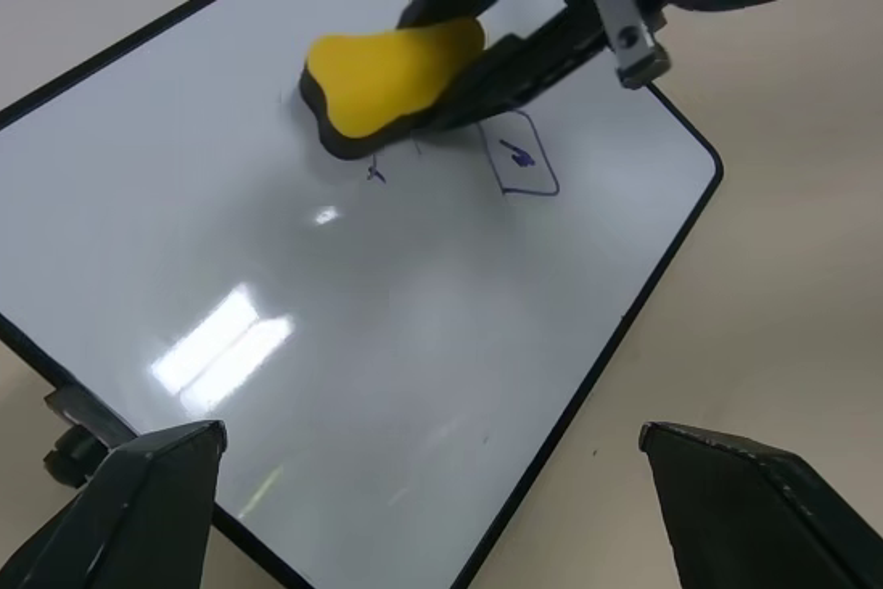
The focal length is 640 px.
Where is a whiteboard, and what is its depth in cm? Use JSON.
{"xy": [354, 403], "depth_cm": 19.9}
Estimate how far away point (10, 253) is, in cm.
17.0
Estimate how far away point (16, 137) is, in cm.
17.9
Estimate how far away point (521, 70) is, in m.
0.19
